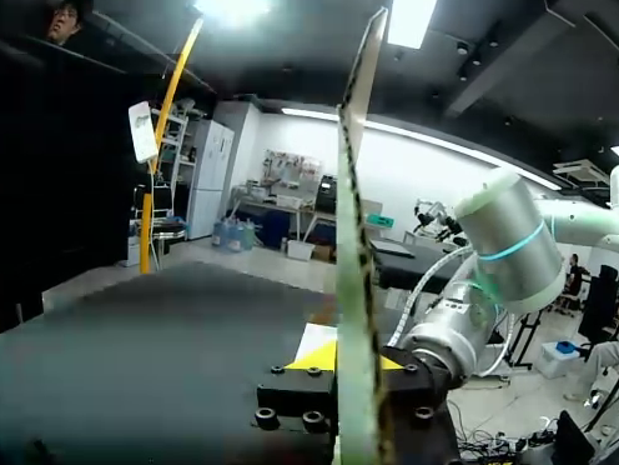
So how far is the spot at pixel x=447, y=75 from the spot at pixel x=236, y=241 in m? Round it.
4.1 m
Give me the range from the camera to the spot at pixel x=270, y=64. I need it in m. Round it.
3.9 m
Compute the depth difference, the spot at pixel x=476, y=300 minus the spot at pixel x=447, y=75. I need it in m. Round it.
-2.8 m
